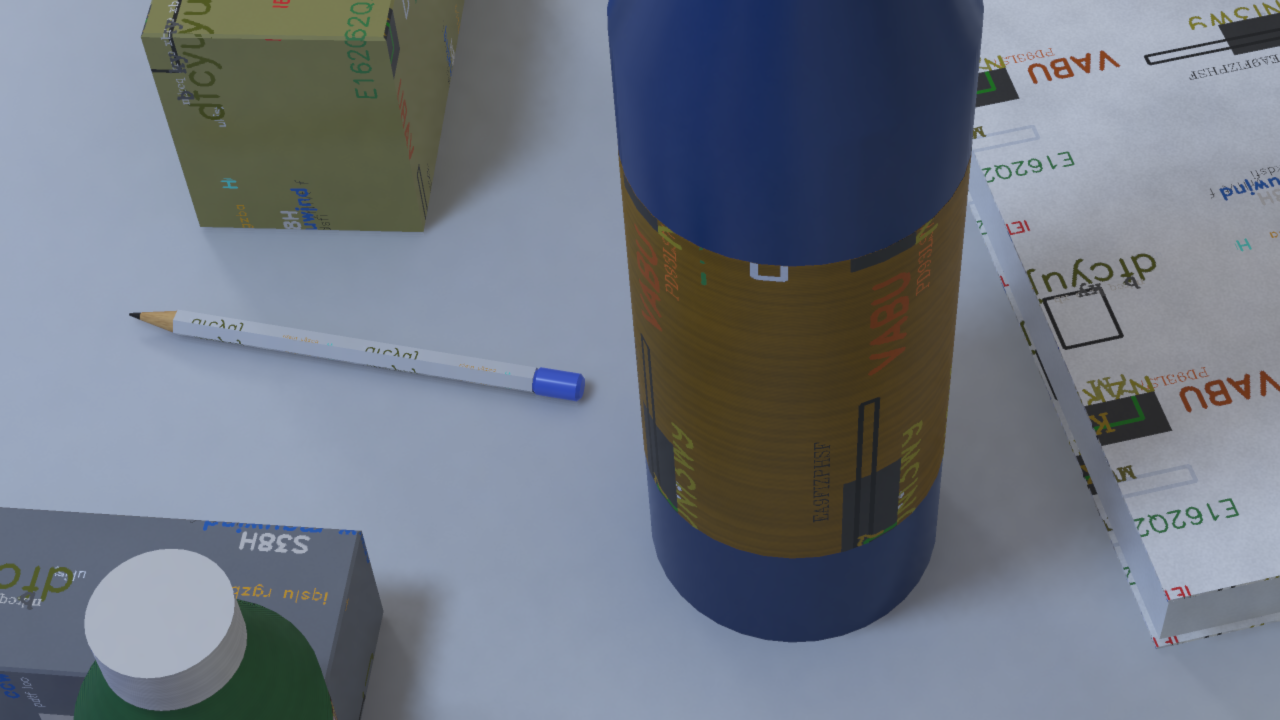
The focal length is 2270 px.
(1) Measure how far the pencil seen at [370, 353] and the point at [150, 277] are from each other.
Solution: That's roughly 7.9 cm.
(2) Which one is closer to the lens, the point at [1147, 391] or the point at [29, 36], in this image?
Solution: It looks like the point at [1147, 391] is nearer.
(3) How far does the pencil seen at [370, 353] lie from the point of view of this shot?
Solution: The camera is 63.8 cm from the pencil seen at [370, 353].
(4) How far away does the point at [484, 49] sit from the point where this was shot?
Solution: Somewhere near 72.0 cm.
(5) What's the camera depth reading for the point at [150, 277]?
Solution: Around 66.9 cm.
